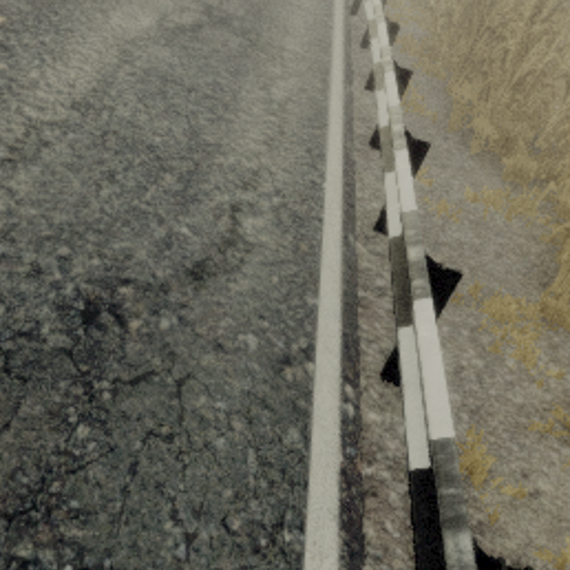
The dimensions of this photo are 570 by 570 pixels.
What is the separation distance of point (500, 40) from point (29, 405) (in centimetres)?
856

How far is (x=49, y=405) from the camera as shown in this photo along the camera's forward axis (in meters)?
3.30

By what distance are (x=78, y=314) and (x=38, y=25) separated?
452 cm

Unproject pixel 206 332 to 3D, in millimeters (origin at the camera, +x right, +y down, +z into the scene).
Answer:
(-477, 287, 4168)

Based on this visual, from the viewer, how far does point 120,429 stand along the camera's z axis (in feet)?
11.0

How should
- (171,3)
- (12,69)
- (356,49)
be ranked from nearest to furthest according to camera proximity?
(12,69)
(171,3)
(356,49)

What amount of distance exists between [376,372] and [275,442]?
4.02ft

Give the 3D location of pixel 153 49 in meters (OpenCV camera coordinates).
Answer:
(-1.45, -2.55, 7.65)

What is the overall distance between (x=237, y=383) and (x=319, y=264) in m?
1.64

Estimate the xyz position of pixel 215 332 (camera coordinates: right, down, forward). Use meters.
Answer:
(-0.43, 0.29, 4.20)

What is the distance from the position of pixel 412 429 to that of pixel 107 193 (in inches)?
114

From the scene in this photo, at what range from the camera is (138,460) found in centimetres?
324

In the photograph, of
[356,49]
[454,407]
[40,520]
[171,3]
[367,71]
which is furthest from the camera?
[356,49]

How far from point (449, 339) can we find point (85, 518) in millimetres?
3271

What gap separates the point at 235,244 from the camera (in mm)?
5082

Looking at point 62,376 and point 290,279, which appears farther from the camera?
point 290,279

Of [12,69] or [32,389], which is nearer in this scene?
[32,389]

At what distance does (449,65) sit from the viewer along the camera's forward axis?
39.6ft

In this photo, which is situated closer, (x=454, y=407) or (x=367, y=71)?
(x=454, y=407)

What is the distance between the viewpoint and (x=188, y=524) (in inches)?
121

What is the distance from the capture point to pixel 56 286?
3996mm

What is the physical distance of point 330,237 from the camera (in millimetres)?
5718

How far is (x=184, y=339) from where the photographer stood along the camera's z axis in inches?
159
